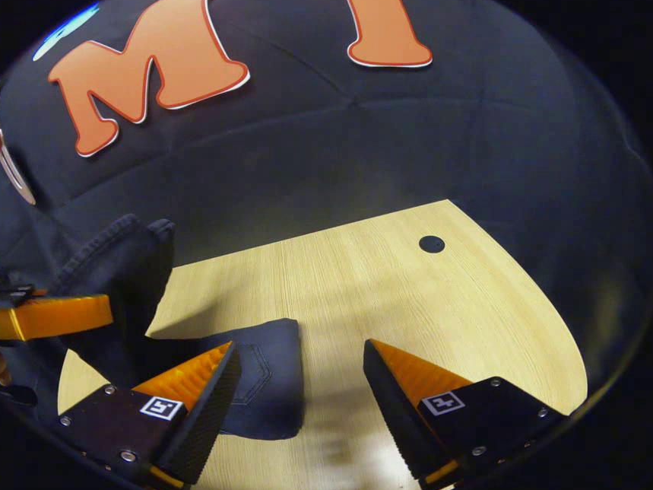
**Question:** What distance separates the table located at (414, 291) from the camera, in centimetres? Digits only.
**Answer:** 40.9

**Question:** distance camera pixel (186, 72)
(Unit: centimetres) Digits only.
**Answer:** 22.9

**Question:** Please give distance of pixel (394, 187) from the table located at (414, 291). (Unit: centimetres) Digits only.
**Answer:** 26.0

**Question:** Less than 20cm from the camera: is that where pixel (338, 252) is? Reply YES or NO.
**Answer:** NO

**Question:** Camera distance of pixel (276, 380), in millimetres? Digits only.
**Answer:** 276

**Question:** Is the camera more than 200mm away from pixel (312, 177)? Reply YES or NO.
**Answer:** YES

